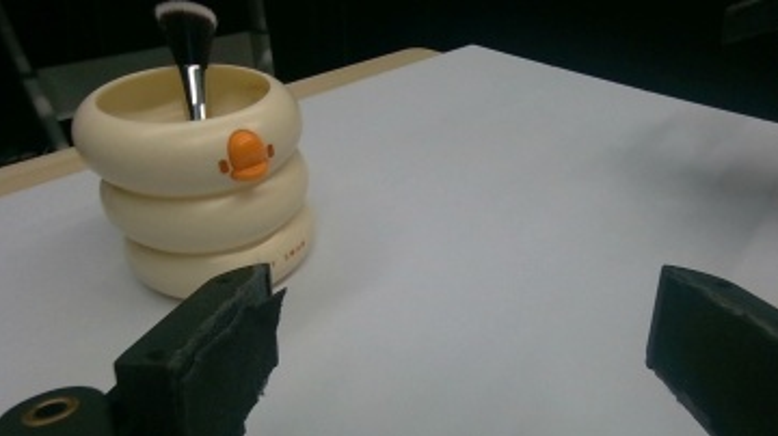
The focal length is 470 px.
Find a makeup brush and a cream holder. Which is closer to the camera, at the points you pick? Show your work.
Makeup brush: pixel (186, 20), depth ~ 23.5 cm
Cream holder: pixel (204, 178), depth ~ 20.1 cm
Depths: 20.1 < 23.5
Closer to the camera: cream holder
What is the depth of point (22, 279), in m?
0.262
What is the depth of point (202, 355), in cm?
6.7
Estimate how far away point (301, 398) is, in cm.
21.4
